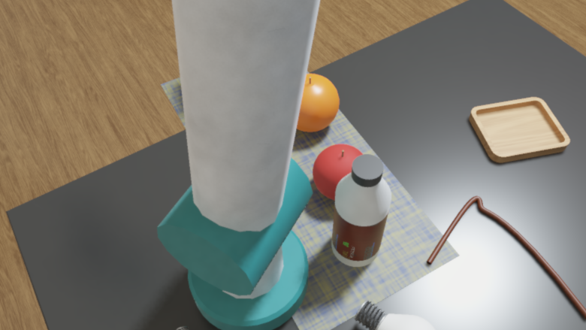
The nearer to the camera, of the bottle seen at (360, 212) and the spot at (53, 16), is the bottle seen at (360, 212).
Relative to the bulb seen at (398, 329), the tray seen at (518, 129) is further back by 213 mm.
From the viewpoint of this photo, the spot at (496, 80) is 777 mm away.
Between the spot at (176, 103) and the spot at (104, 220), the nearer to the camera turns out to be the spot at (104, 220).
